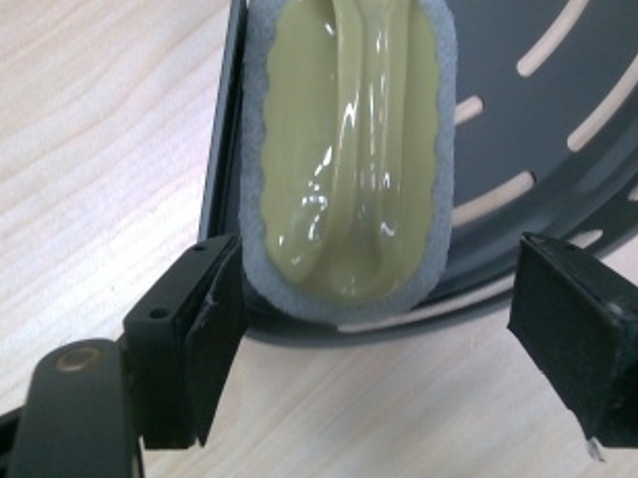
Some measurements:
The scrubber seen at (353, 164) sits 14.5 cm from the camera.
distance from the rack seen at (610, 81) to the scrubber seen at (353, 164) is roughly 13.9 cm
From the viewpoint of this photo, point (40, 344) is 18.2 cm away.
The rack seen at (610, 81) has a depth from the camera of 19.7 cm.
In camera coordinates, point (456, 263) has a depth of 19.3 cm.
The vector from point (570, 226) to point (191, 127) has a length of 16.9 cm.
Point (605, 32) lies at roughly 19.5 cm from the camera.
